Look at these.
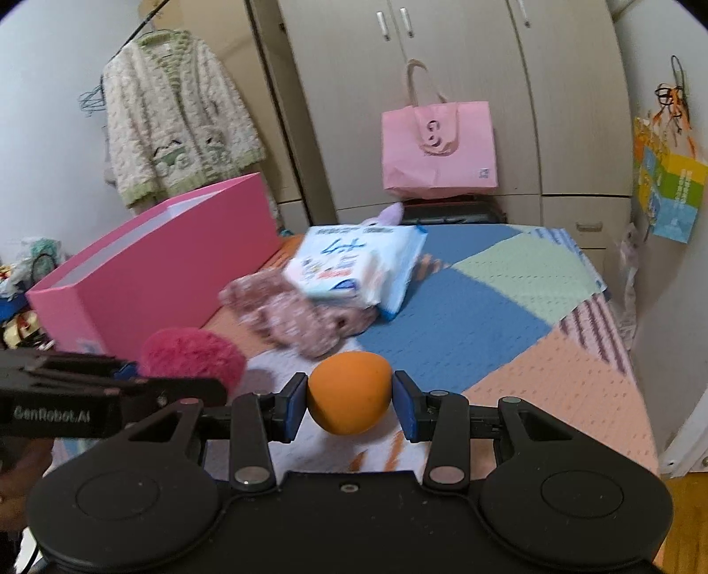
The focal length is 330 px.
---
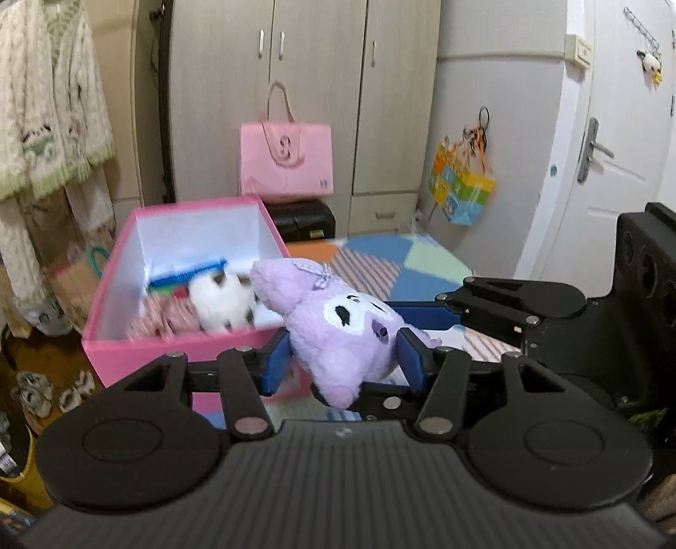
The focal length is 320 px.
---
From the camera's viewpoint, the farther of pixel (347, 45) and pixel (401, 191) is pixel (401, 191).
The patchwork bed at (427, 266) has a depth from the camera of 55.2 cm.
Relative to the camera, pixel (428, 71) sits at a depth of 111.8 cm.
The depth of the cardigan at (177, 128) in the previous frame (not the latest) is 84.9 cm.
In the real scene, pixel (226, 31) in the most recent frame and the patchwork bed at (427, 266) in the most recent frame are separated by 97.2 cm, point to point.
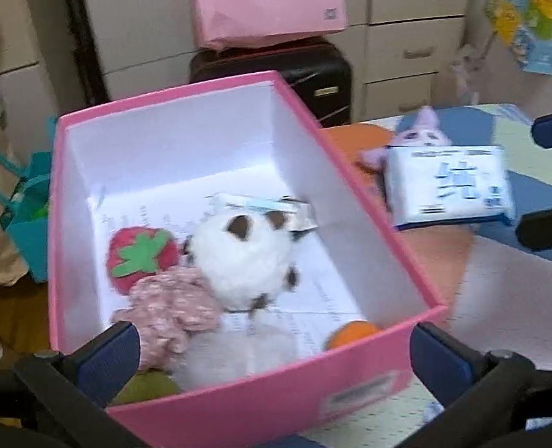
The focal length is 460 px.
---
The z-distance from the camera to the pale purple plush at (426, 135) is 45.9 cm.
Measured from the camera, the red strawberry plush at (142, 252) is 35.3 cm away.
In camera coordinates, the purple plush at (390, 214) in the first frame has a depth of 33.7 cm.
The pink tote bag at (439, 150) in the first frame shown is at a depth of 78.2 cm.
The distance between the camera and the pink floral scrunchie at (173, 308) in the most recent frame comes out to 26.7 cm.
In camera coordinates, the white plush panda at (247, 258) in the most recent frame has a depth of 31.9 cm.
